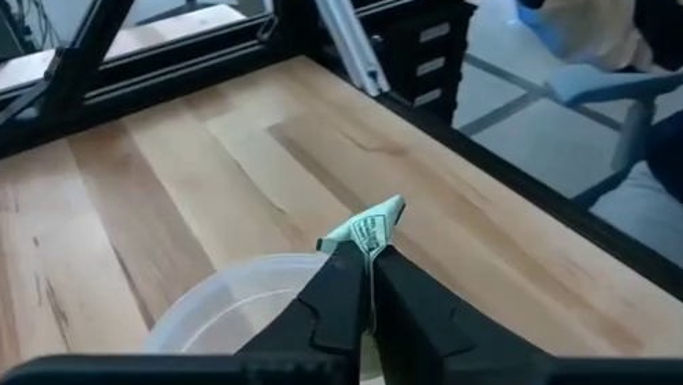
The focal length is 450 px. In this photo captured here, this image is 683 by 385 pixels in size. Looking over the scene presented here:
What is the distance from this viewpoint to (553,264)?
0.813 feet

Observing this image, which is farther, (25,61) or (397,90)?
(397,90)

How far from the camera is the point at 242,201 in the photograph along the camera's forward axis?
0.29m

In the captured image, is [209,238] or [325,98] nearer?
[209,238]

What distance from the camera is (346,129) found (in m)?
0.35

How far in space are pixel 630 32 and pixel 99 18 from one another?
0.57 m

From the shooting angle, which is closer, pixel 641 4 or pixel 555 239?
pixel 555 239

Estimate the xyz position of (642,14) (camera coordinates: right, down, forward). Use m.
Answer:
(0.351, -0.208, 0.522)

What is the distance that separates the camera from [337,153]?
0.33 metres

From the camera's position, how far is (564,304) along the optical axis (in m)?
0.23

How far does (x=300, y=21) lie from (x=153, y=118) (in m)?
0.17

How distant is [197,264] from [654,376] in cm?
24.2

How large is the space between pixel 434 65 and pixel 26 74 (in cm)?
44.2

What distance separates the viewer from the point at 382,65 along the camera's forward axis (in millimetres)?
519

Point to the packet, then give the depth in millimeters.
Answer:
(378, 215), 116 millimeters

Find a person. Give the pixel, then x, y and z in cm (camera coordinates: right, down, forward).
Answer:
(657, 35), at (37.3, -18.6, 52.8)

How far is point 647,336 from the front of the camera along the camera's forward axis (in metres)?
0.22

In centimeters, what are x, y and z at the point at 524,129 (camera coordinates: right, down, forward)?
(71.5, -24.5, 175.7)

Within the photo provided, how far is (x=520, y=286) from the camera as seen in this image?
23.7cm
